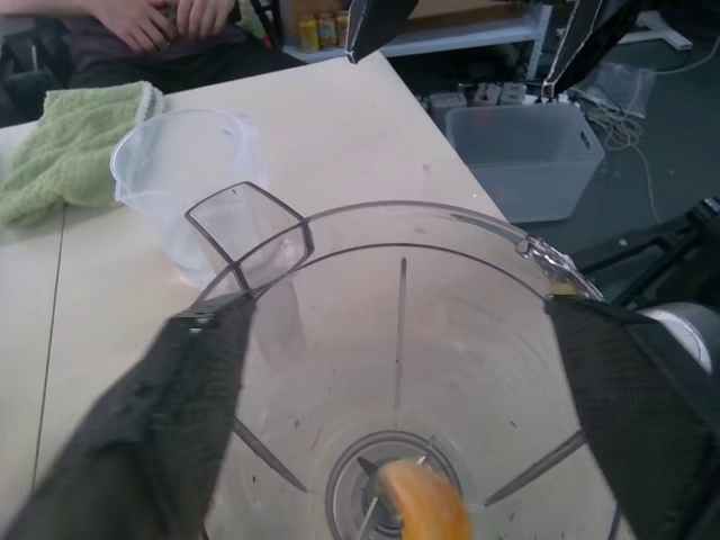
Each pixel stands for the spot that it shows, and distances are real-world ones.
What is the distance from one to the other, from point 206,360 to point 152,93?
0.57 meters

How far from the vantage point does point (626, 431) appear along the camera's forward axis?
0.229 feet

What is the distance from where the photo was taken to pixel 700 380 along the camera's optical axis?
60 mm

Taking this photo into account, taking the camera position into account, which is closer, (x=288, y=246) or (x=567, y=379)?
(x=567, y=379)

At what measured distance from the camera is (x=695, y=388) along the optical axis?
59 millimetres

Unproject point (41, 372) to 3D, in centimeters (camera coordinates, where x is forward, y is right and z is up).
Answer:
(32.0, -22.8, -7.5)

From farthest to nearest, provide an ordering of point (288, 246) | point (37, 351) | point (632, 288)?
point (632, 288)
point (37, 351)
point (288, 246)

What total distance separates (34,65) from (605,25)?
1102mm

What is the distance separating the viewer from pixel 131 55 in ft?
2.92

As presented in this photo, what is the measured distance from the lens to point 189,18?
0.86 m

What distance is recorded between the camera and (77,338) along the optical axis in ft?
1.11

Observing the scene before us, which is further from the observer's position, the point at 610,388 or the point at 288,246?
the point at 288,246

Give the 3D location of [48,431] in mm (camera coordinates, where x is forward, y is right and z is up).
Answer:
(291, -202, -107)

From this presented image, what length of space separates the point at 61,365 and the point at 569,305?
354 mm

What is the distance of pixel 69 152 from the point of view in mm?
447

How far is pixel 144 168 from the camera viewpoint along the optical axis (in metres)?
0.32

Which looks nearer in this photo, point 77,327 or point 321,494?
point 321,494

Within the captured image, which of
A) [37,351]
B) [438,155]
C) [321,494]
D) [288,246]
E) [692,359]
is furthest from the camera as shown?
[438,155]

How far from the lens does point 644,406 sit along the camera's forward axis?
0.216ft

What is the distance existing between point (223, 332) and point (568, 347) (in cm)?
6.9

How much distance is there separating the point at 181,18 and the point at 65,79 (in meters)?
0.29

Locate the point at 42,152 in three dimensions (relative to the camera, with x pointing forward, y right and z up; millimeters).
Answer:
(459, -325, 123)
